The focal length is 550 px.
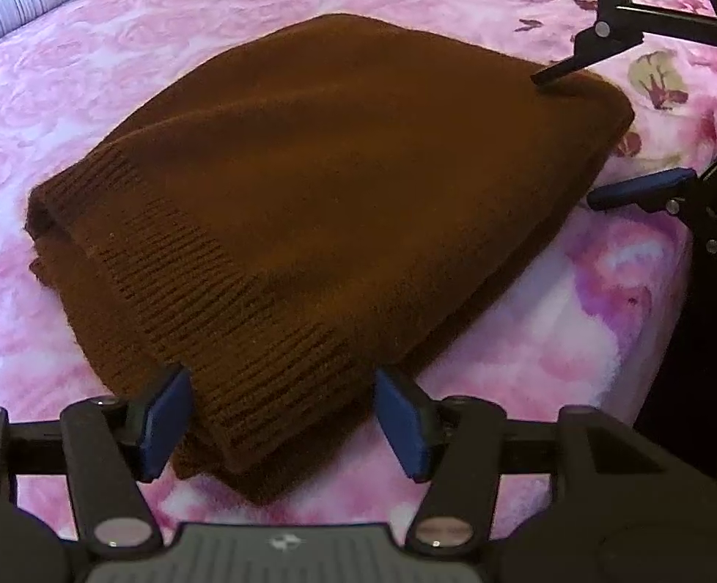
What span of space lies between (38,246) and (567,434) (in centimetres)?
25.9

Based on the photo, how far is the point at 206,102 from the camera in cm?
29.6

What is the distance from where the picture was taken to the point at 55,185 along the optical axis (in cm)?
24.6

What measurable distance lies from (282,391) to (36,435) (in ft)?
0.277

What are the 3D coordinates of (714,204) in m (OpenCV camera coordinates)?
(0.173, -0.036, 0.220)

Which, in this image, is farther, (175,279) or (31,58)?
(31,58)

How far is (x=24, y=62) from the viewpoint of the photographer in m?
0.510

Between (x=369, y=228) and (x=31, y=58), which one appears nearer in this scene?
(x=369, y=228)

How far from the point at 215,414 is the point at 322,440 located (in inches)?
1.69

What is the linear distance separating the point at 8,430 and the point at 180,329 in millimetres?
103

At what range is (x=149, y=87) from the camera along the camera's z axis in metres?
0.400

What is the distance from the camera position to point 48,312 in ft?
0.815

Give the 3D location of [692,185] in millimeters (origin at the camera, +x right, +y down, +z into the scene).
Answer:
(159, -45, 220)

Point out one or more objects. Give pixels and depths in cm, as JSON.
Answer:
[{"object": "folded brown knit sweater", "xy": [317, 209], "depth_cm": 21.7}]

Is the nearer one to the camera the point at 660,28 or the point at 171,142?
the point at 660,28

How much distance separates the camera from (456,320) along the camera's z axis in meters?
0.216

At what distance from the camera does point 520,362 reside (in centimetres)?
20.2

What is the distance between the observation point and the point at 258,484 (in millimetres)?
173
